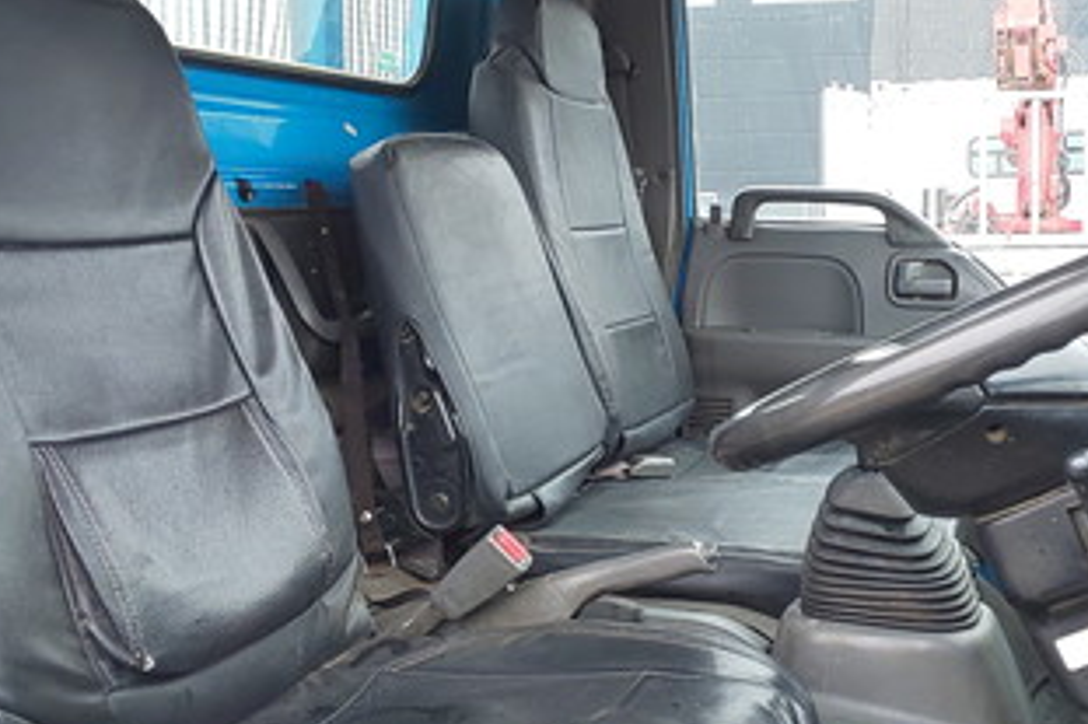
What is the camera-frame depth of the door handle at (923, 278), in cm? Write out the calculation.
Edge pixels: (888, 280), (958, 280)
True size across the view ≈ 10.9 cm
Size in pixels = 958 - 888 = 70 px
Focal length ≈ 1290 px
Distance = focal length × true size / size in pixels = 1290 × 10.9 / 70 = 200.9 cm
